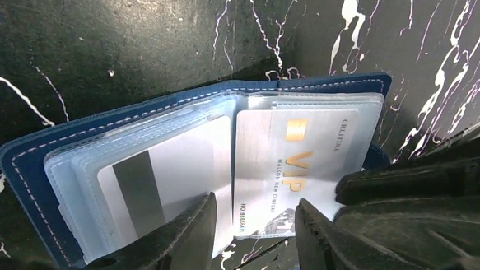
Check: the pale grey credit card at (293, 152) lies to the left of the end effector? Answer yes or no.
No
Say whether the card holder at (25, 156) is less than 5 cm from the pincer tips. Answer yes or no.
No
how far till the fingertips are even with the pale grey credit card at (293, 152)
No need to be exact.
0.02 m
